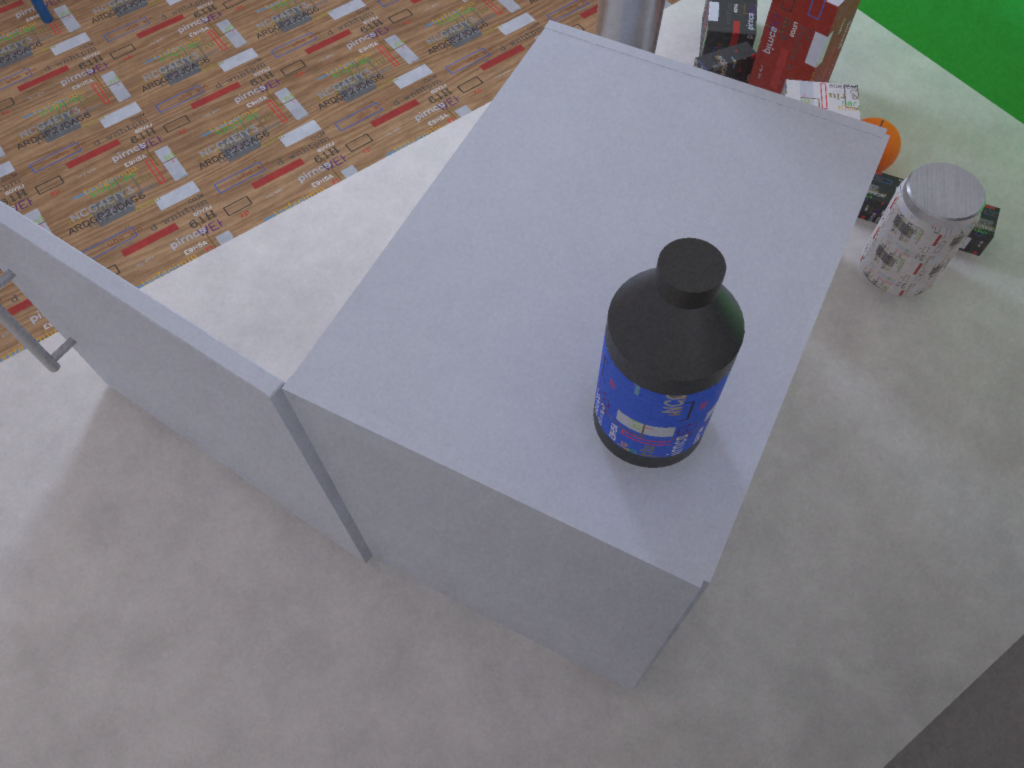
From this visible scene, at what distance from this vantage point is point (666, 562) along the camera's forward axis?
1.495 ft

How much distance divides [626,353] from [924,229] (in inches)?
23.91

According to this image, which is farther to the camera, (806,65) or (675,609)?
(806,65)

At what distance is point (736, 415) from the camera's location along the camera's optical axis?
1.635 feet

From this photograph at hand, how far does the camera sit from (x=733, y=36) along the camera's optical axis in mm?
1068

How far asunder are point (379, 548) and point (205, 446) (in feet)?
0.71

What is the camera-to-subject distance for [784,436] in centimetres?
87.5

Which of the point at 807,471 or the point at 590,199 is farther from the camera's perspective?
the point at 807,471

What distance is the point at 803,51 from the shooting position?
3.091ft

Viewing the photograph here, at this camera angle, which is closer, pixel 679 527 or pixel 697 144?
pixel 679 527

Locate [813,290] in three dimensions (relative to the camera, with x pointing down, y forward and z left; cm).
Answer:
(-6.1, 54.1, -19.5)

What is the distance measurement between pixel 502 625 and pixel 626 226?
1.339 ft

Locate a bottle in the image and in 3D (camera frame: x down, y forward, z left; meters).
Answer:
(667, 355), at (-0.013, 0.387, -0.072)

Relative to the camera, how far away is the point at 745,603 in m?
0.79

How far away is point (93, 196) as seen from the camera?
6.262 feet

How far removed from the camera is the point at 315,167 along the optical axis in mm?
1939

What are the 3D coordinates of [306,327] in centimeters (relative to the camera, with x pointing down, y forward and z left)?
(-6.4, 95.0, 23.4)

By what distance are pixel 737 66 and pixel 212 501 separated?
0.79 m
